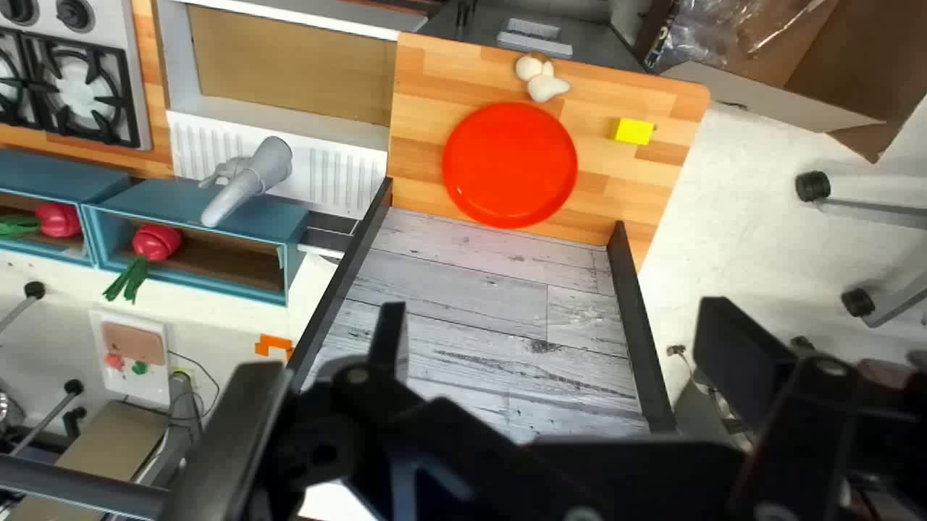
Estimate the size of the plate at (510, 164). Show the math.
True span ~ 18.6 cm
Edge pixels: (441, 165), (577, 165)
Span in pixels = 577 - 441 = 136 px
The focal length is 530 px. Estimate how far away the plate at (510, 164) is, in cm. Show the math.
Depth = focal length * true span / span in pixels = 530 * 18.6 / 136 = 72.5 cm
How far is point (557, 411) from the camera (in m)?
0.514
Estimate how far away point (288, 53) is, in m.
0.782
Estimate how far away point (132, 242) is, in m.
0.892
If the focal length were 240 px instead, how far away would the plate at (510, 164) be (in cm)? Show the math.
Depth = focal length * true span / span in pixels = 240 * 18.6 / 136 = 32.8 cm
